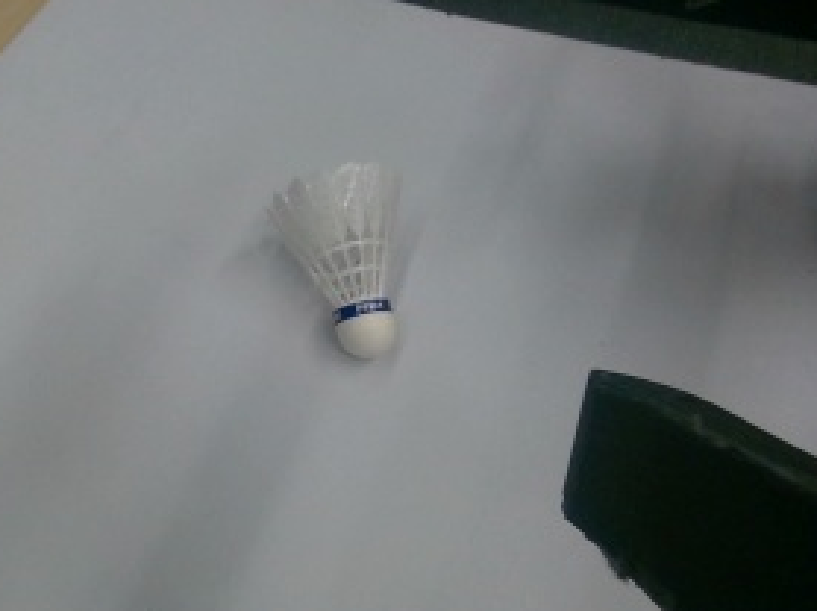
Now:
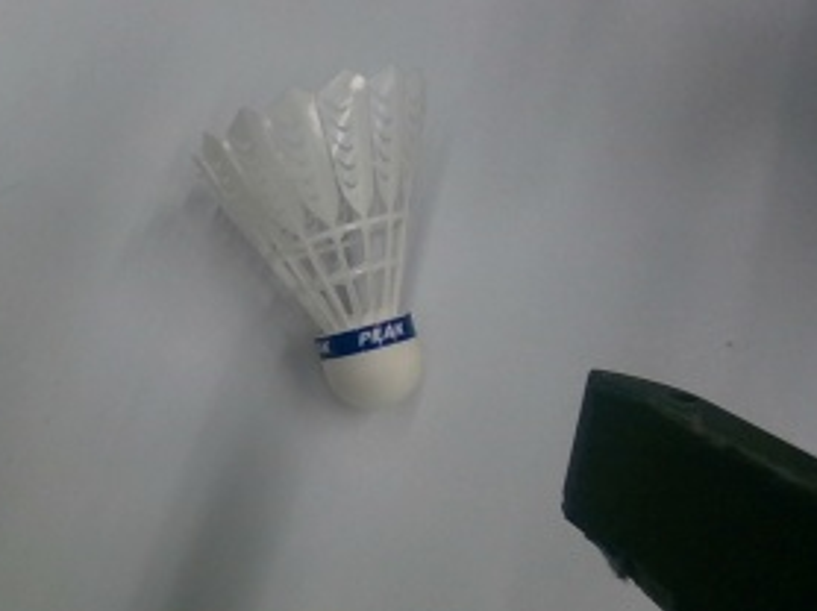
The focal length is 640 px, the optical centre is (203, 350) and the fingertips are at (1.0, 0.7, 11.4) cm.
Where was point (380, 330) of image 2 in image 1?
[368, 304]
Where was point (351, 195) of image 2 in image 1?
[353, 226]
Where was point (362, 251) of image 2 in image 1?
[359, 258]
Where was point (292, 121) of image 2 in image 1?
[321, 185]
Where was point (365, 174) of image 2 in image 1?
[361, 215]
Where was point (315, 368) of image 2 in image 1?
[331, 331]
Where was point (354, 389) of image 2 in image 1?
[352, 341]
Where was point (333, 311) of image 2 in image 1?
[341, 294]
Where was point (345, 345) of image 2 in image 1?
[347, 313]
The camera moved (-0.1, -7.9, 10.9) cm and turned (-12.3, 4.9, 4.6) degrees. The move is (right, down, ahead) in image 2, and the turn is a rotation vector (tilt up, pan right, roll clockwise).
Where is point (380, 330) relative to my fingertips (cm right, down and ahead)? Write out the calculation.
Same point in image 1: (368, 304)
Lens distortion: small
With the camera's turn undone = (368, 304) rotated by (12.3, -4.9, -4.6) degrees = (306, 152)
Shift in y = 152 - 330 = -178 px
Pixels from centre = 152 - 350 = -198 px
Depth = (focal length * move down - pixels from centre * move ahead) / shift = (640 * (-7.9) - (-198) * 10.9) / (-178) = (-5056 - (-2158.2)) / (-178) = -2897.8 / (-178) = 16.3 cm
Right of the camera = (x - centre x) * depth / focal length = (380 - 203) * 16.3 / 640 = 4.5 cm
Down from the camera = (y - centre y) * depth / focal length = (330 - 350) * 16.3 / 640 = -0.5 cm
From the fingertips = (right, down, depth) - fingertips = (4.5, -0.5, 16.3) - (1.0, 0.7, 11.4) = (3.5, -1.2, 4.9) cm
Between the fingers? no
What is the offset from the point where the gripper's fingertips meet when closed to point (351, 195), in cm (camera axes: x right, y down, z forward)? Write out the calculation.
Same point in image 1: (353, 226)
Lens distortion: small
With the camera's turn undone = (353, 226) rotated by (12.3, -4.9, -4.6) degrees = (288, 68)
Shift in y = 68 - 195 = -127 px
Pixels from centre = 68 - 350 = -282 px
Depth = (focal length * move down - pixels from centre * move ahead) / shift = (640 * (-7.9) - (-282) * 10.9) / (-127) = (-5056 - (-3073.8)) / (-127) = -1982.2 / (-127) = 15.6 cm
Right of the camera = (x - centre x) * depth / focal length = (351 - 203) * 15.6 / 640 = 3.6 cm
Down from the camera = (y - centre y) * depth / focal length = (195 - 350) * 15.6 / 640 = -3.8 cm
From the fingertips = (right, down, depth) - fingertips = (3.6, -3.8, 15.6) - (1.0, 0.7, 11.4) = (2.6, -4.5, 4.2) cm
Between the fingers? no
